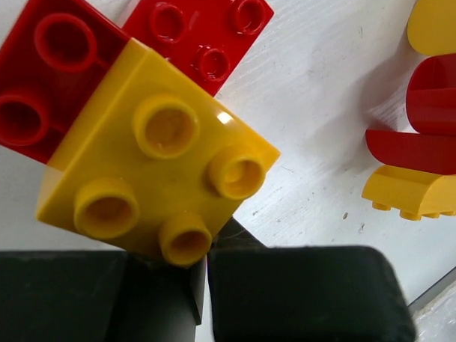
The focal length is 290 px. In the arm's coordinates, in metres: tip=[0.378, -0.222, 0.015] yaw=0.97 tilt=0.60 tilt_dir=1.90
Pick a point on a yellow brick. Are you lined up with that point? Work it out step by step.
Yellow brick: pixel (420, 194)
Where the gripper would land if lowered straight down: (206, 197)
Error right in the picture ~ 0.089 m
Error up in the picture ~ 0.008 m
Picture right, in the arm's axes = (cos(yaw), sin(yaw)) = (cos(0.97), sin(0.97)) = (0.565, 0.825)
Picture up, in the arm's axes = (-sin(yaw), cos(yaw)) = (-0.825, 0.565)
Move = error right * picture right + error up * picture up = 0.089 * (0.565, 0.825) + 0.008 * (-0.825, 0.565) = (0.044, 0.078) m
Goal = tip + move = (0.378, -0.222) + (0.044, 0.078) = (0.422, -0.144) m
Distance to move = sqrt(0.044**2 + 0.078**2) = 0.090 m
Lined up (within 0.02 m)? 0.090 >= 0.02, so no
